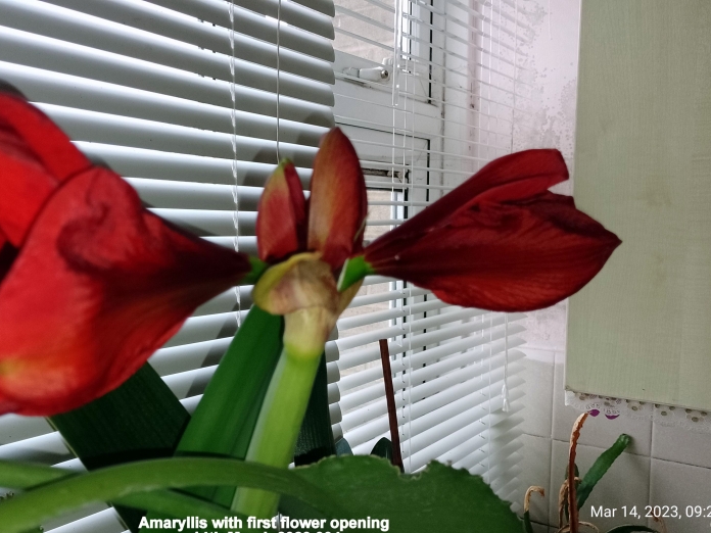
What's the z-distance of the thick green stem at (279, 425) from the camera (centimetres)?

Roughly 33.2 centimetres.

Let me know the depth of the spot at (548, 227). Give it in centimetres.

About 34.3 centimetres from the camera.

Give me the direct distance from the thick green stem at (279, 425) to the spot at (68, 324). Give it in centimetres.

I get 12.7 centimetres.

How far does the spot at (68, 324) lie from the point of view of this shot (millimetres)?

The camera is 242 millimetres from the spot at (68, 324).

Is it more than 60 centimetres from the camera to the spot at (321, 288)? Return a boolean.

False

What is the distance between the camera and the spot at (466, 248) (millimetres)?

I'd say 343 millimetres.

